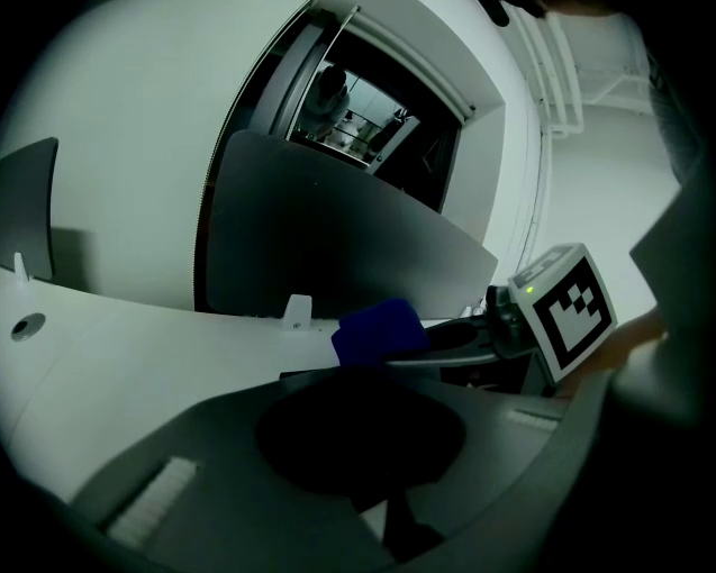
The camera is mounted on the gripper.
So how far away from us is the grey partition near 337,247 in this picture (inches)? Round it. approximately 10 in
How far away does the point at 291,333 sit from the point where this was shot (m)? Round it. approximately 0.25 m
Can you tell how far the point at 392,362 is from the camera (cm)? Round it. approximately 14 cm
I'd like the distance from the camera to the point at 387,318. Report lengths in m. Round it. approximately 0.15 m
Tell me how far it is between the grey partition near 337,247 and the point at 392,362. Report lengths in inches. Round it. approximately 7 in
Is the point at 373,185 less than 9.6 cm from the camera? nope
